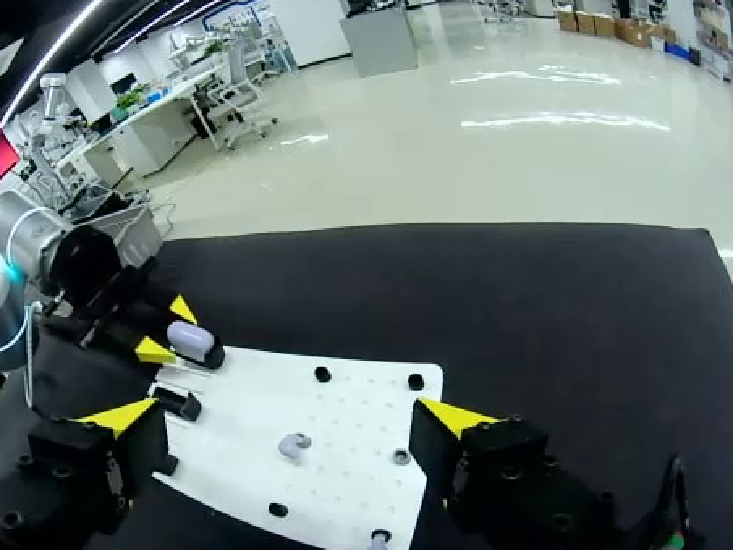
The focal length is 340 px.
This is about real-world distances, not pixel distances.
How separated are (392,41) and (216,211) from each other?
2704 mm

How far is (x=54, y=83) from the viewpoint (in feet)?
4.703

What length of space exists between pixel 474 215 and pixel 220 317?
4.491 ft

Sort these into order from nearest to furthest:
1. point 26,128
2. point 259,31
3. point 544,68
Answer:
point 26,128 → point 544,68 → point 259,31

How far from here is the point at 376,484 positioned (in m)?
0.214

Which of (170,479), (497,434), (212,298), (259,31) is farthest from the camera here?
(259,31)

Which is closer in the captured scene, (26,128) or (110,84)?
(26,128)

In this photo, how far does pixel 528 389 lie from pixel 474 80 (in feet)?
10.674

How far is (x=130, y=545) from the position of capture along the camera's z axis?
0.612ft

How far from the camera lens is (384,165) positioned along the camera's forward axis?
2.004 meters

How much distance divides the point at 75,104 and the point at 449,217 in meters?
6.664

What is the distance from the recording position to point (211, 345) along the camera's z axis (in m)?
0.285

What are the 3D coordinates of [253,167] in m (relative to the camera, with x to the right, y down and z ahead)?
(-0.871, -0.866, 2.520)

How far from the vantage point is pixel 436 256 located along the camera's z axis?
35.8cm

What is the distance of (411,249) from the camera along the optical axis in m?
0.373

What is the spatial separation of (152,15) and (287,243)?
6.999 metres

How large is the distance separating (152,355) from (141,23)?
7170 mm

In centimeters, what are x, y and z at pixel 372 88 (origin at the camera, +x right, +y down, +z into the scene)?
(14.1, -188.6, 311.6)

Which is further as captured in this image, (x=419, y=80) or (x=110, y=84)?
(x=110, y=84)

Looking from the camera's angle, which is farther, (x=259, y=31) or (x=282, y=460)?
(x=259, y=31)

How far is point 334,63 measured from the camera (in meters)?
4.377

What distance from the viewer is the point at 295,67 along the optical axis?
464.4 cm

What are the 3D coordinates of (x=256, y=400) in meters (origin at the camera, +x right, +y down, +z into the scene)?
(-0.095, 0.113, 0.281)
